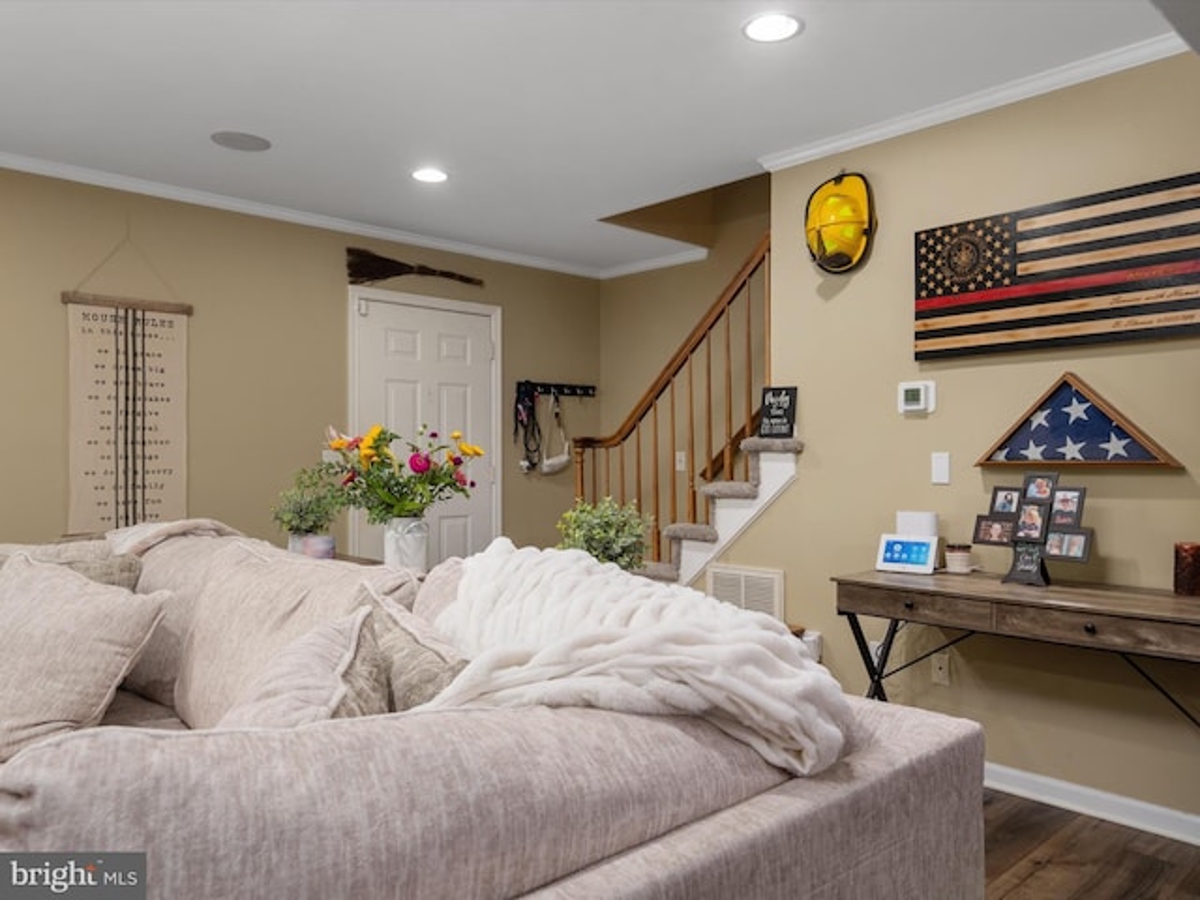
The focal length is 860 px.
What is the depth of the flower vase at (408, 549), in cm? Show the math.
Endpoints: (418, 517), (418, 575)
Actual size ≈ 18.3 cm
Size in pixels = 575 - 517 = 58 px
Depth = focal length · actual size / size in pixels = 860 · 18.3 / 58 = 271.3 cm
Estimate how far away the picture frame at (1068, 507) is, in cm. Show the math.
Endpoints: (1070, 486), (1070, 527)
Actual size ≈ 13.4 cm
Size in pixels = 527 - 486 = 41 px
Depth = focal length · actual size / size in pixels = 860 · 13.4 / 41 = 281.1 cm
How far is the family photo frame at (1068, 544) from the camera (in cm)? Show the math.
Endpoints: (1045, 545), (1091, 545)
Actual size ≈ 15.0 cm
Size in pixels = 1091 - 1045 = 46 px
Depth = focal length · actual size / size in pixels = 860 · 15.0 / 46 = 280.4 cm
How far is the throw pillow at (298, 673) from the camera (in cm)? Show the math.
Endpoints: (215, 726), (391, 698)
Actual size ≈ 24.0 cm
Size in pixels = √((391 - 215)² + (726 - 698)²) = 178 px
Depth = focal length · actual size / size in pixels = 860 · 24.0 / 178 = 116.0 cm
